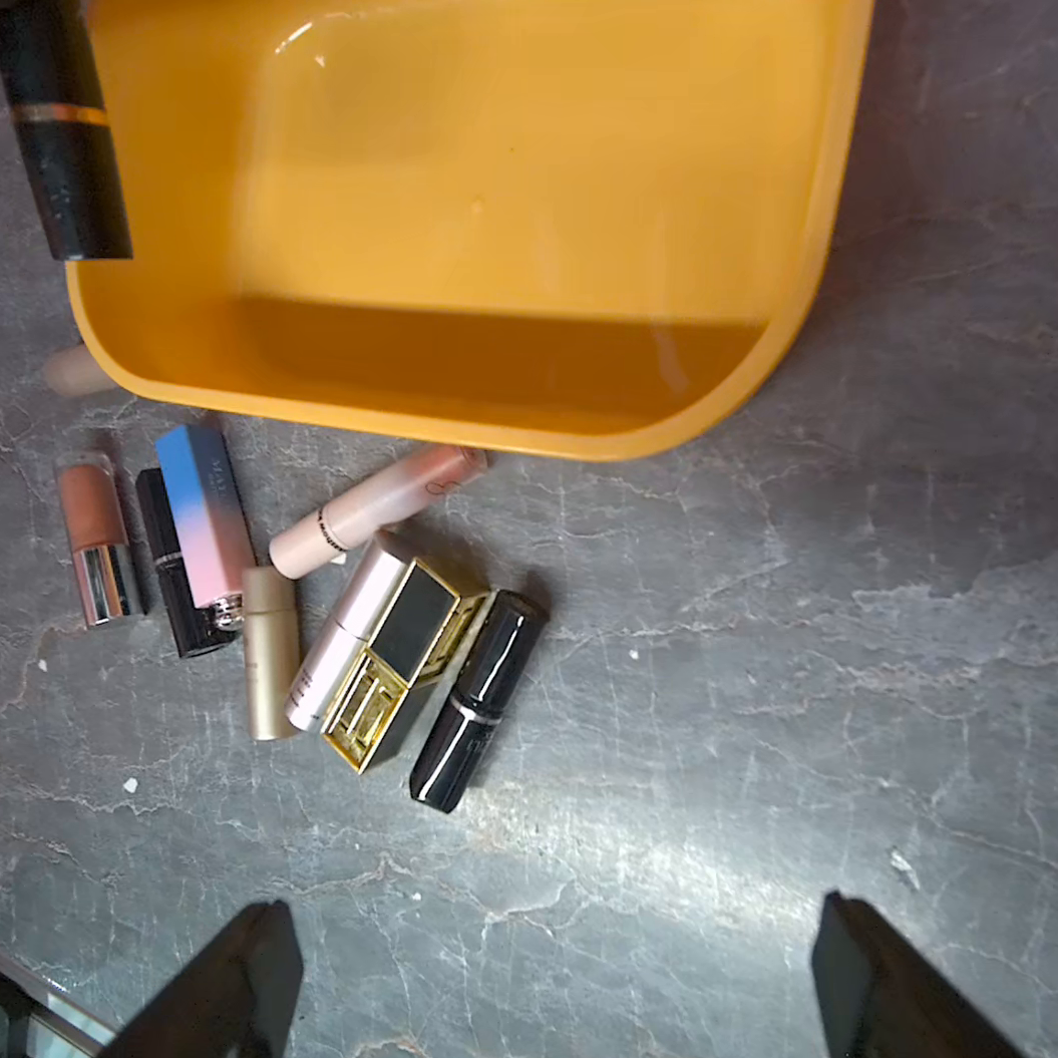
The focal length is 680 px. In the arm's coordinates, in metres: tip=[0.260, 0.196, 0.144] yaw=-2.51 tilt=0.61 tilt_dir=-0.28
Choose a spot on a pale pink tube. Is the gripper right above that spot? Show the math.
Pale pink tube: pixel (430, 470)
Going straight down, the gripper lands at: (714, 732)
Error right in the image ~ -0.096 m
Error up in the image ~ 0.081 m
Image right, in the arm's axes = (cos(yaw), sin(yaw)) = (cos(-2.51), sin(-2.51)) = (-0.807, -0.590)
Image up, in the arm's axes = (-sin(yaw), cos(yaw)) = (0.590, -0.807)
Move = error right * image right + error up * image up = -0.096 * (-0.807, -0.590) + 0.081 * (0.590, -0.807) = (0.125, -0.009) m
Goal = tip + move = (0.260, 0.196) + (0.125, -0.009) = (0.385, 0.187) m
Length of the move = sqrt(0.125**2 + (-0.009)**2) = 0.125 m
Lined up (within 0.02 m)? 0.125 >= 0.02, so no
